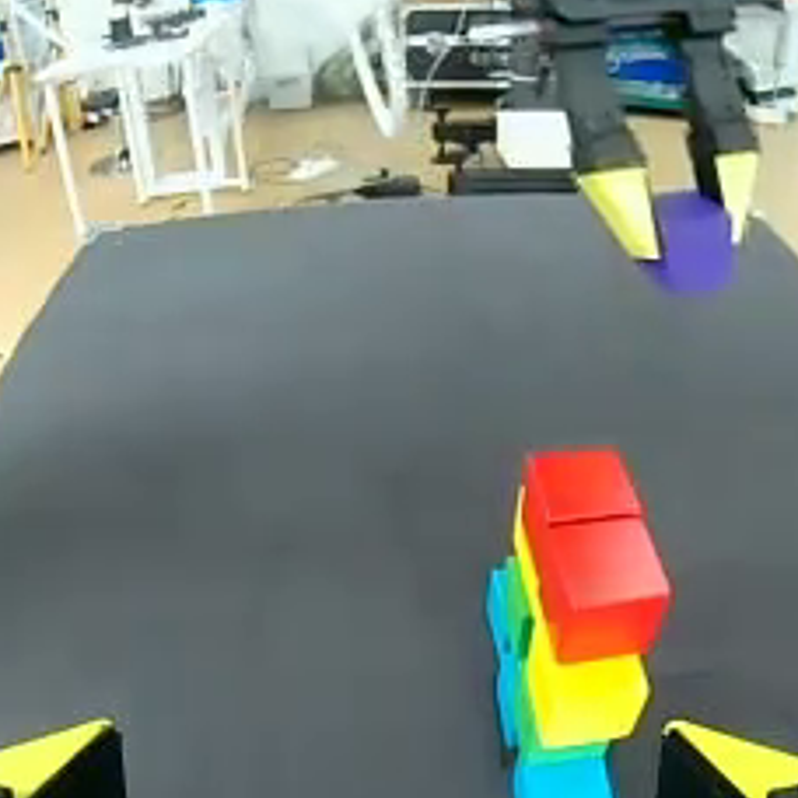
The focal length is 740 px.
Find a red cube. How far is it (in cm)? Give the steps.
Position in the image: (600, 572)
Endpoints: (594, 522), (610, 654)
Apparent size = √((610 - 594)² + (654 - 522)²) = 133 px
Real size ≈ 3.9 cm
Depth = focal length × real size / apparent size = 740 × 3.9 / 133 = 21.7 cm
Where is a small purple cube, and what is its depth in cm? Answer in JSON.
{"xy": [694, 222], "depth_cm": 25.8}
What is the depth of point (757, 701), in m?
0.292
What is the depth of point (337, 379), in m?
0.472
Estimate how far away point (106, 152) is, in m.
3.362
